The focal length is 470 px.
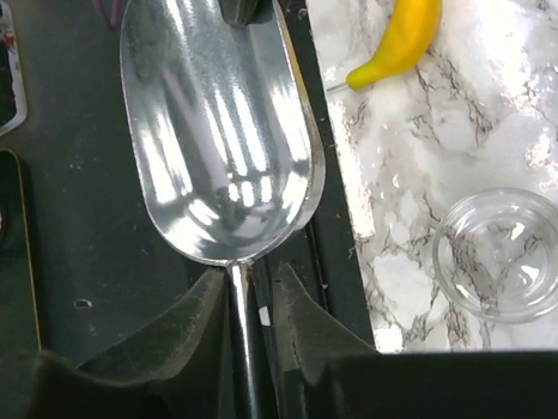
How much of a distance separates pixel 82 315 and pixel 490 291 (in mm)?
390

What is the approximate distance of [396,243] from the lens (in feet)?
1.203

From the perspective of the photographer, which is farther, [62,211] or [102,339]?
[62,211]

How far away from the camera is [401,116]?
37.4 centimetres

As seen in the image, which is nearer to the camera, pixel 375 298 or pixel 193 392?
pixel 193 392

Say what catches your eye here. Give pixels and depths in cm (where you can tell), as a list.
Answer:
- scoop (219, 134): 15.2 cm
- clear glass bowl (509, 254)

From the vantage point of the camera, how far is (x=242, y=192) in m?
0.147

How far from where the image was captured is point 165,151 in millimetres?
151

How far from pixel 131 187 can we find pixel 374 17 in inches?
11.07

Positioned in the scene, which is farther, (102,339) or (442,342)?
(102,339)

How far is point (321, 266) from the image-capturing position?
39.2cm

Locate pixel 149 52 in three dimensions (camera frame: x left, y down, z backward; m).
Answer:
(0.044, -0.053, -0.157)

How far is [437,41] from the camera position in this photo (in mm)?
369

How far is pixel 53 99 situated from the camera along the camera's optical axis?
538mm

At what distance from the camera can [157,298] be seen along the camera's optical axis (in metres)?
0.449

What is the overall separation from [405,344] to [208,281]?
0.908 ft

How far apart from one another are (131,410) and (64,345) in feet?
1.672

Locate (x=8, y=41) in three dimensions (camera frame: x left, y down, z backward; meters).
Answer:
(0.329, -0.205, -0.560)
